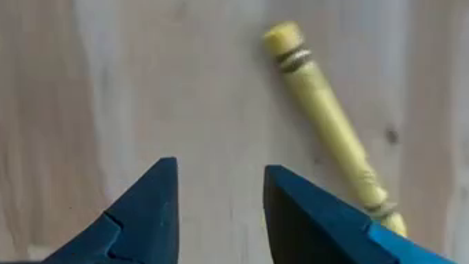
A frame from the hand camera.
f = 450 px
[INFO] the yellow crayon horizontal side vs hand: Right
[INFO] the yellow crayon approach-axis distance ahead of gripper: 4 centimetres
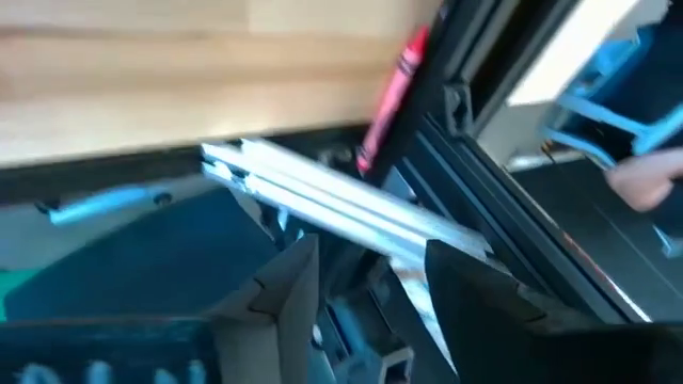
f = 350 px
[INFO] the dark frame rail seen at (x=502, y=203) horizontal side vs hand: Right
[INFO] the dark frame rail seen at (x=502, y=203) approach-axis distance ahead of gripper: 5 centimetres
